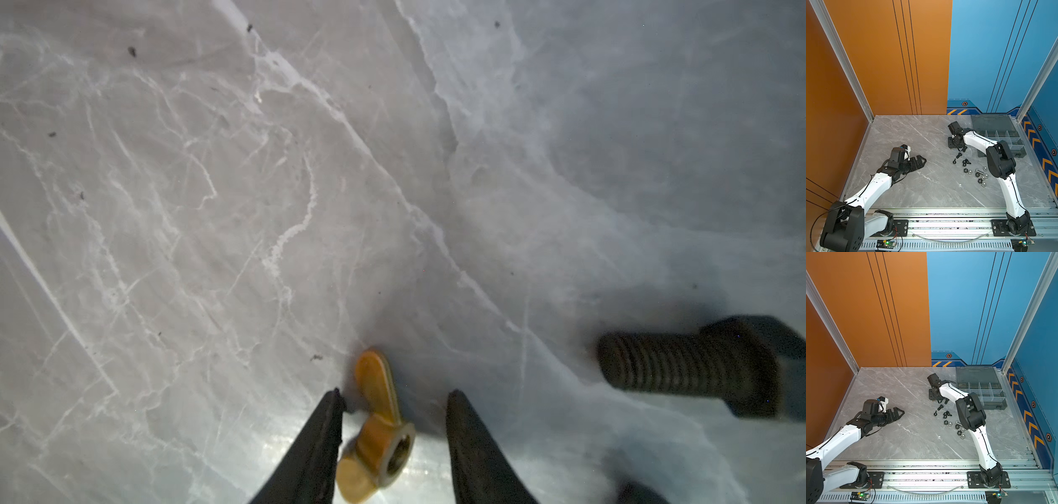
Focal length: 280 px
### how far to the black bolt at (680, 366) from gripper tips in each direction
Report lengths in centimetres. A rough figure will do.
Expressed in the hand's own frame, the displacement to the black bolt at (680, 366) is 8 centimetres right, 3 centimetres up and 1 centimetre back.

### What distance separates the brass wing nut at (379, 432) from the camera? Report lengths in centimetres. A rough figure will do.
The image puts the brass wing nut at (379, 432) at a depth of 9 centimetres.

